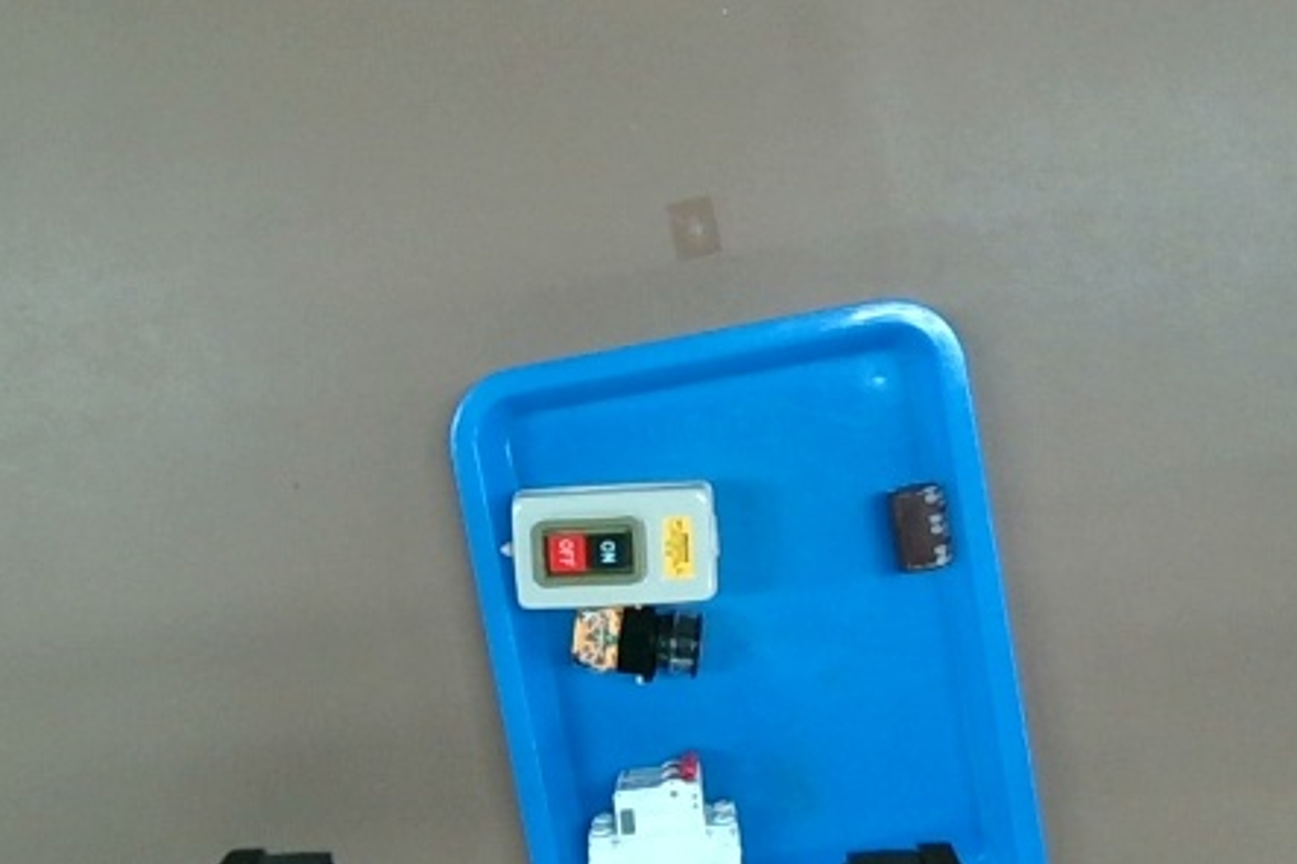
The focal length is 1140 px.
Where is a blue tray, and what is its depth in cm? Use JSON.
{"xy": [850, 710], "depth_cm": 61.2}
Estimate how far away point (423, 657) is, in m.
0.618
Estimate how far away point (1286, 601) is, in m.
0.600
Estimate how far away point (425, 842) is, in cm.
62.6
